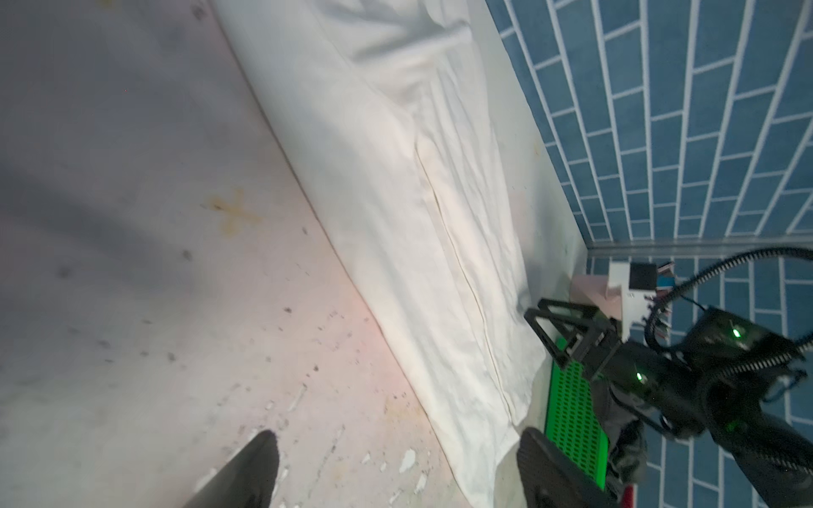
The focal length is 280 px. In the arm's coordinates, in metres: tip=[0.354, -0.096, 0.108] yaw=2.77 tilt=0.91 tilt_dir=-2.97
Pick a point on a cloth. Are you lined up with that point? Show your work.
Cloth: at (365, 75)
Going straight down, the gripper lands at: (262, 369)
Error right in the image ≈ 0.069 m
Error up in the image ≈ 0.177 m
Image right, in the arm's axes = (cos(yaw), sin(yaw)) = (cos(2.77), sin(2.77)) = (-0.932, 0.363)
Image up, in the arm's axes = (-sin(yaw), cos(yaw)) = (-0.363, -0.932)
Move = error right * image right + error up * image up = 0.069 * (-0.932, 0.363) + 0.177 * (-0.363, -0.932) = (-0.129, -0.140) m
Goal = tip + move = (0.354, -0.096) + (-0.129, -0.140) = (0.225, -0.236) m
Distance to move = sqrt((-0.129)^2 + (-0.140)^2) = 0.190 m
Lined up (within 0.02 m)? 0.190 >= 0.02, so no
